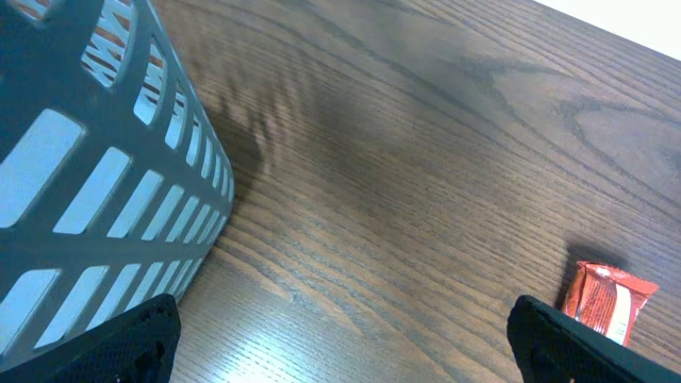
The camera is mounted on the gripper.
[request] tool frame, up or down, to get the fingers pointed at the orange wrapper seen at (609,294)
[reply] down
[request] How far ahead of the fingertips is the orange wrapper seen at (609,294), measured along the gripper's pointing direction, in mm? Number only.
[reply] 117
